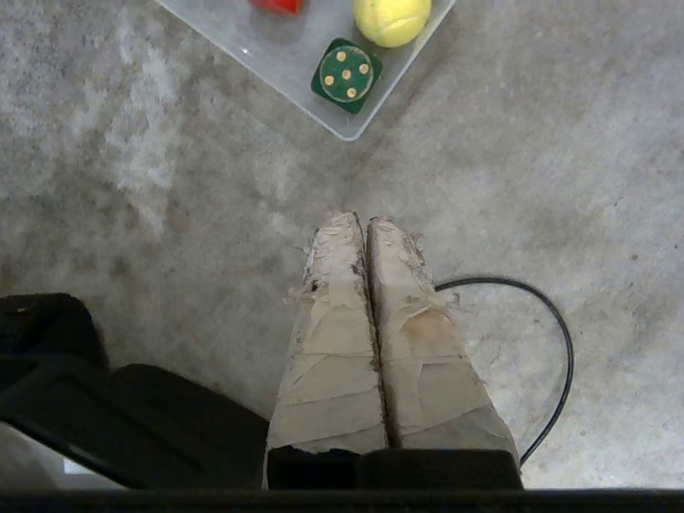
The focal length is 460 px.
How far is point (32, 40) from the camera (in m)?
0.442
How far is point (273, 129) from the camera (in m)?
0.452
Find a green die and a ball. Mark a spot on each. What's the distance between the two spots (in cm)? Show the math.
Green die: at (348, 68), depth ≈ 38.4 cm
Ball: at (383, 27), depth ≈ 37.3 cm
Offset in the image plane ≈ 4.1 cm
Depth offset = 38.4 − 37.3 = 1.1 cm
Straight-line distance = √(offset in the image plane² + depth offset²) = √(4.1² + 1.1²) = 4.2 cm
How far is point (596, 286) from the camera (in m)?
0.480
